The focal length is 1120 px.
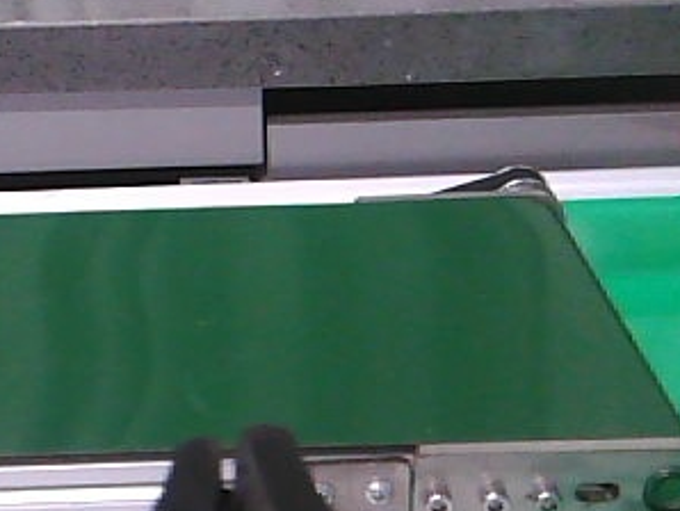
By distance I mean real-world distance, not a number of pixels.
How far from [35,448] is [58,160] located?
1.105 feet

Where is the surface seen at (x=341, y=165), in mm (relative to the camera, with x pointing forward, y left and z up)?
(629, -1, 50)

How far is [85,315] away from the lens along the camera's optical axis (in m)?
0.36

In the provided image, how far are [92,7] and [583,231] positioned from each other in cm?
27.8

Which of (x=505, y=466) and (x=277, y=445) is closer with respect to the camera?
(x=277, y=445)

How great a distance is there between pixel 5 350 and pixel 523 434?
157 millimetres

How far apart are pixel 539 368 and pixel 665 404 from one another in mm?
35

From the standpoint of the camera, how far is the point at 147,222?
0.42 m

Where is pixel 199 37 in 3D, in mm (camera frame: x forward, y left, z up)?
(571, 72, 112)

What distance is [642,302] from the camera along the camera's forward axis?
49.9 centimetres

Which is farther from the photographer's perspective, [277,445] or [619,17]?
[619,17]

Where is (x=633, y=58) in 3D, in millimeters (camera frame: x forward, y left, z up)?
(593, -149, 102)

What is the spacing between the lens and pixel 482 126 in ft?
2.04

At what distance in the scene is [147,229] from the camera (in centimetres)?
41.7

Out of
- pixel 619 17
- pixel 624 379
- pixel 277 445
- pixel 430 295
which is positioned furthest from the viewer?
pixel 619 17

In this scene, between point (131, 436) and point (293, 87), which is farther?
point (293, 87)

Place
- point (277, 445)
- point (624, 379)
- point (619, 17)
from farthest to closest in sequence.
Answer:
point (619, 17) > point (624, 379) > point (277, 445)

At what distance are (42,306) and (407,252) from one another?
12.9cm

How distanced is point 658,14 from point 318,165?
7.50 inches

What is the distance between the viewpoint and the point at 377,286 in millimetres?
382

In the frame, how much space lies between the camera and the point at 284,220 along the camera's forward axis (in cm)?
42.5

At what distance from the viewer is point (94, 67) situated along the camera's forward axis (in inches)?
22.59

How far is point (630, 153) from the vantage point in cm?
63.7
